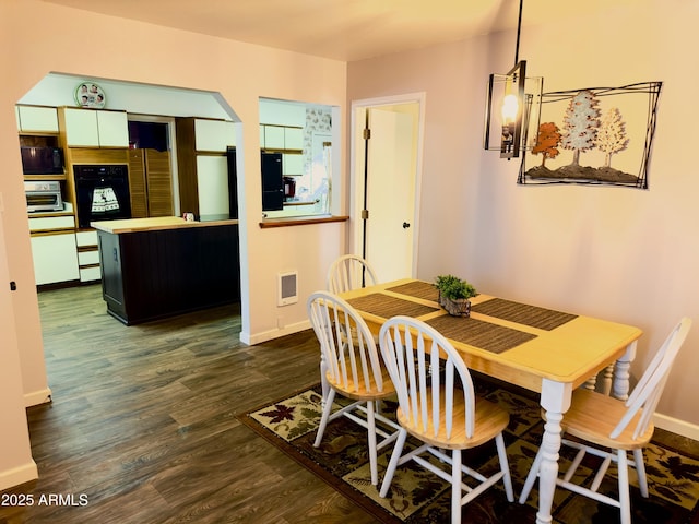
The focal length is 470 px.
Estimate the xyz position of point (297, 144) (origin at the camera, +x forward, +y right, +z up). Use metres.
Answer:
(7.73, -0.86, 1.95)

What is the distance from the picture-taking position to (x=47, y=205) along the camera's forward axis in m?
5.55

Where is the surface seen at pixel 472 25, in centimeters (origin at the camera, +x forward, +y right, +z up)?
(300, 79, 152)

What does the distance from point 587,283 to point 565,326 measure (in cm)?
72

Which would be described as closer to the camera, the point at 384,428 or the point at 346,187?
the point at 384,428

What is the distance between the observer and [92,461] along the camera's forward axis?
238 centimetres

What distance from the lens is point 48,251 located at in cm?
552

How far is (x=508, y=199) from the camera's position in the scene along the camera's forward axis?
3211 mm

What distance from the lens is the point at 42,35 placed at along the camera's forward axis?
8.86ft

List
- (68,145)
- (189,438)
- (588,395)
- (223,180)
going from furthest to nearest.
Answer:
(223,180), (68,145), (189,438), (588,395)

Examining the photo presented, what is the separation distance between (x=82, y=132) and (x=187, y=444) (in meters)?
4.57

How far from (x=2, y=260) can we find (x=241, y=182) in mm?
1946

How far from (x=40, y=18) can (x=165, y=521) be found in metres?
2.78

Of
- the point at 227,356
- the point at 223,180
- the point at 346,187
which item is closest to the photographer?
the point at 227,356

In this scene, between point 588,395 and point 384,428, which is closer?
point 588,395

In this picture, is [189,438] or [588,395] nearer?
[588,395]

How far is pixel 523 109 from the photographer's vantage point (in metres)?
1.95

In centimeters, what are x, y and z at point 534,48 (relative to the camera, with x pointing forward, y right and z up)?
(296, 118, 136)

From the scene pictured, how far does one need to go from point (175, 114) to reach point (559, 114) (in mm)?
5373

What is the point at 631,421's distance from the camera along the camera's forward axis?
1957 mm

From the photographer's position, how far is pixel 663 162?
2.56 meters

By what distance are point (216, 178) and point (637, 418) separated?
6.04 meters

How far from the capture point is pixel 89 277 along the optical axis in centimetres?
591
